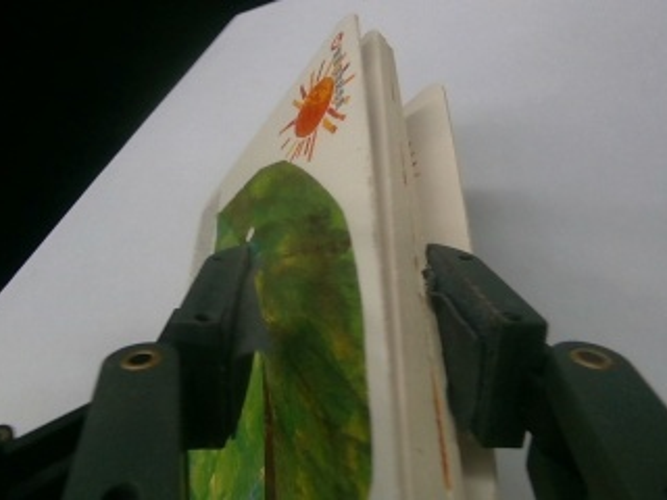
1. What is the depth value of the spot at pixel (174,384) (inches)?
Its depth is about 2.4 in.
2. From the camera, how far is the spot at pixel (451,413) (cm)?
Maybe 8.5 cm.
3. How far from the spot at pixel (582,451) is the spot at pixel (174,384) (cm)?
Straight line: 5.3 cm.
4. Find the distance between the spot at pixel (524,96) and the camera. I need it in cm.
The depth is 22.1 cm.
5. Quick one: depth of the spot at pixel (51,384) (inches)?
Roughly 10.2 in.
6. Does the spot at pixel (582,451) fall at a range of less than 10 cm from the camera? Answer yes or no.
yes
